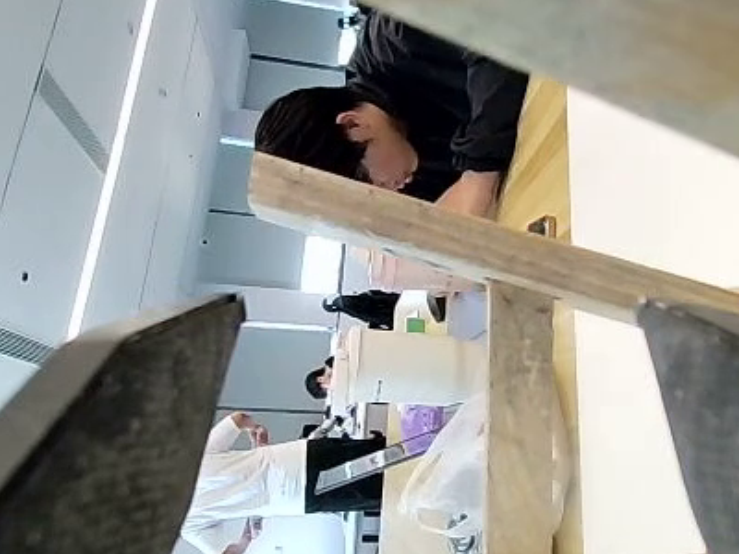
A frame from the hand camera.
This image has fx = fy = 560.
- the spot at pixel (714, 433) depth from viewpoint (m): 0.07
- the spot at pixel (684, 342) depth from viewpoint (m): 0.08
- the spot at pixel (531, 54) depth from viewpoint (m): 0.07
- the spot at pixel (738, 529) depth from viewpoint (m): 0.07
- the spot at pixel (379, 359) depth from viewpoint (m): 0.65
